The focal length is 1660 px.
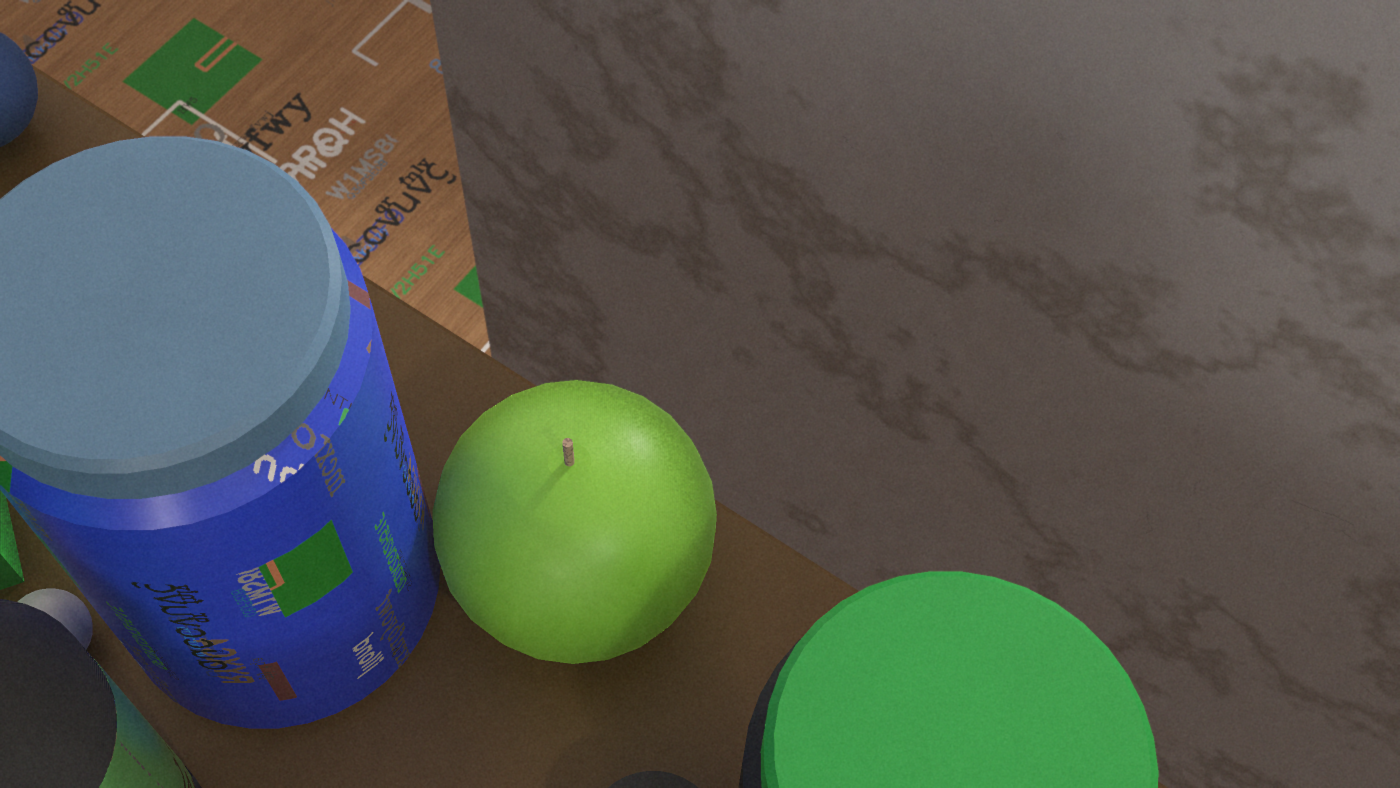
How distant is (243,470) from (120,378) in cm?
2.9

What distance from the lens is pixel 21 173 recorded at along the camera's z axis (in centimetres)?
52.5

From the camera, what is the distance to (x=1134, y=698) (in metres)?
0.341

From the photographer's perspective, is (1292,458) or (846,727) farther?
(1292,458)

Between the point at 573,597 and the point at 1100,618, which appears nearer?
the point at 573,597

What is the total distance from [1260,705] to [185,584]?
0.671 m

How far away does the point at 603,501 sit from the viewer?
401mm

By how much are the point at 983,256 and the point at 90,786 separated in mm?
477

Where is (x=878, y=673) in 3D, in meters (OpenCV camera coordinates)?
(0.037, 0.058, 0.342)

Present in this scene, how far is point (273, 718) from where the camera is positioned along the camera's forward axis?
16.79 inches

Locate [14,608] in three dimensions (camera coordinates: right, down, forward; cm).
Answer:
(-14.0, 4.4, 33.9)

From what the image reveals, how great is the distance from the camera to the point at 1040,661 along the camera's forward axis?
344 millimetres

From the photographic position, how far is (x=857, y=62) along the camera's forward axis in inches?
26.56

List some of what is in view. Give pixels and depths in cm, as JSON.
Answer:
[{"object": "jar", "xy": [211, 428], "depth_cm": 31.3}]

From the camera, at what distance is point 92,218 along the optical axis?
1.102 feet

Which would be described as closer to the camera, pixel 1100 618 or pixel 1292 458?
pixel 1292 458

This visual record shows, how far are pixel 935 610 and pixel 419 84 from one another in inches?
49.68

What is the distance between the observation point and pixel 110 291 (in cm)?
32.8
